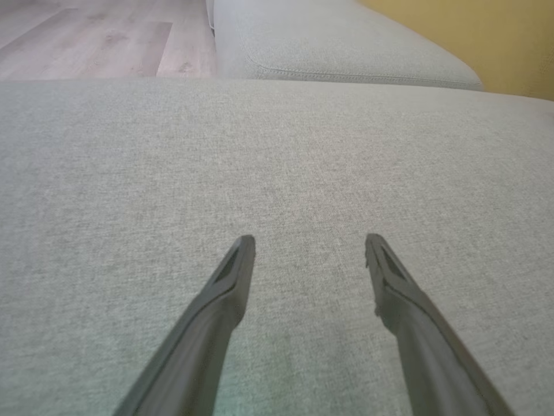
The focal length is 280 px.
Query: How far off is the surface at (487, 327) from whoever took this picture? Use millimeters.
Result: 120
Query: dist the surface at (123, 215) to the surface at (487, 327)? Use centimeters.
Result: 19.0
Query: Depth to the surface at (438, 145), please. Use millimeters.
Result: 226
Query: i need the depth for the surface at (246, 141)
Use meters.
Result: 0.210
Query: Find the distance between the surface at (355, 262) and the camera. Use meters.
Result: 0.139
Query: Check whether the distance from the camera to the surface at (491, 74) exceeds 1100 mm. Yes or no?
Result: no
